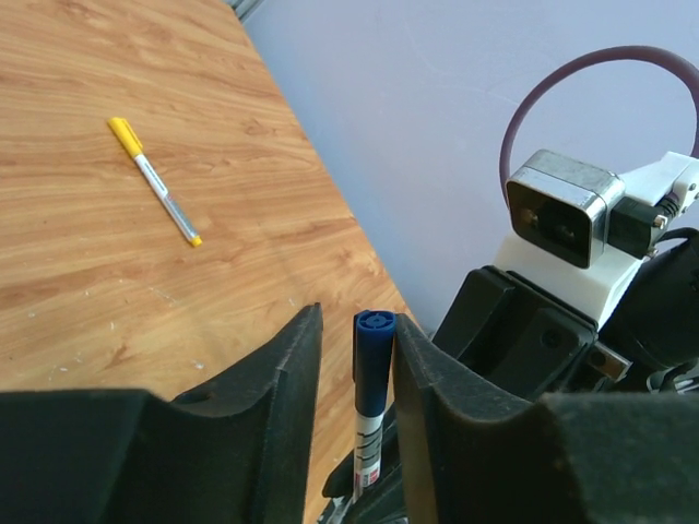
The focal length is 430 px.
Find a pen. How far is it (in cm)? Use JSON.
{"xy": [120, 126], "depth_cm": 39.5}
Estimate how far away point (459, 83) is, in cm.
70.0
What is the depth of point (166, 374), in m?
0.32
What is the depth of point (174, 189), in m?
0.42
